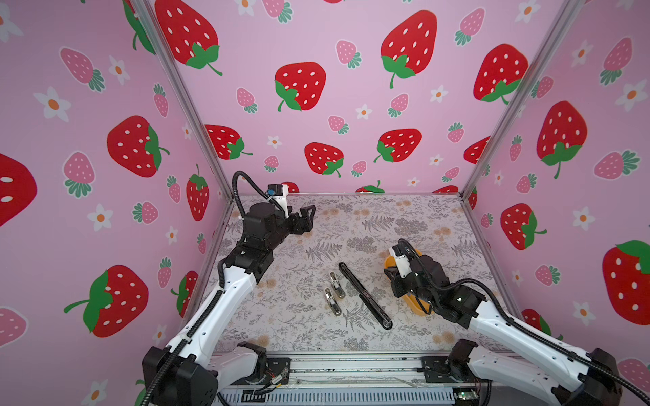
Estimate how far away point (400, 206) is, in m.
1.196
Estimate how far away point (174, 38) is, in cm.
76.3
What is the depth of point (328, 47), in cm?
79.5
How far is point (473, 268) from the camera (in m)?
0.986
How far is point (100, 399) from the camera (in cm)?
57.9
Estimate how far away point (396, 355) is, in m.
0.790
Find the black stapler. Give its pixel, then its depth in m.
(368, 301), 0.873 m
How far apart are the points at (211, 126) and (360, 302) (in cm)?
89.3
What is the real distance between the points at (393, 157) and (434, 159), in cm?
19.1
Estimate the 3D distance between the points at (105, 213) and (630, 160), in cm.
123.0
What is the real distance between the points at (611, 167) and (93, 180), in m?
1.228
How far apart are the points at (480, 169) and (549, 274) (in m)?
0.537
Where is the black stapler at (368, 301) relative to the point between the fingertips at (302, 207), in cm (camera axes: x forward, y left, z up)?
11.6, -21.7, -32.6
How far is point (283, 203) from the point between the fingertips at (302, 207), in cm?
10.6
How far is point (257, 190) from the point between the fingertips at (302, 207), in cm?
17.7
